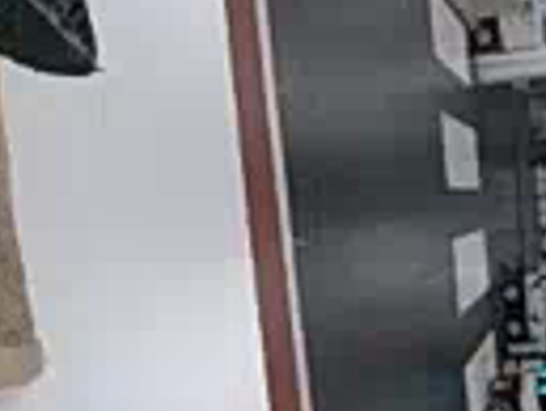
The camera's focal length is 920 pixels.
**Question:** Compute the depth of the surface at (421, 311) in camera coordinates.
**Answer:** The camera is 5.3 meters from the surface at (421, 311).

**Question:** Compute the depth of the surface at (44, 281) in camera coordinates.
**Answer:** The camera is 0.4 meters from the surface at (44, 281).

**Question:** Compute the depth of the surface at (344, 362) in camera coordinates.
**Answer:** The camera is 3.8 meters from the surface at (344, 362).

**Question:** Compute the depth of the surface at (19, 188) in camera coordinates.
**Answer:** The camera is 0.4 meters from the surface at (19, 188).

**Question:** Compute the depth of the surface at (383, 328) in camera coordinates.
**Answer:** The camera is 4.5 meters from the surface at (383, 328).

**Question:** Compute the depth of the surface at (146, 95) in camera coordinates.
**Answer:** The camera is 0.5 meters from the surface at (146, 95).

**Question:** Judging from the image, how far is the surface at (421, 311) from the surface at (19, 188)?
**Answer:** They're about 5.0 meters apart.

